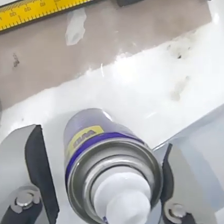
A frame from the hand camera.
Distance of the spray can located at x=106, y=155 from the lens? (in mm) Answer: Depth: 103 millimeters.
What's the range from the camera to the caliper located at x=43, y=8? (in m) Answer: I'd estimate 0.174 meters.
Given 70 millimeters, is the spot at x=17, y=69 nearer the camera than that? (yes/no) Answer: no
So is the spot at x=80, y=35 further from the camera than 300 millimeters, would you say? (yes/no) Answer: no
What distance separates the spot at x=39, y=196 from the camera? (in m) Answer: 0.093 meters from the camera.
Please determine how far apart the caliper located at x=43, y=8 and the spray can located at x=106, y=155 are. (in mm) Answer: I get 119 millimeters.
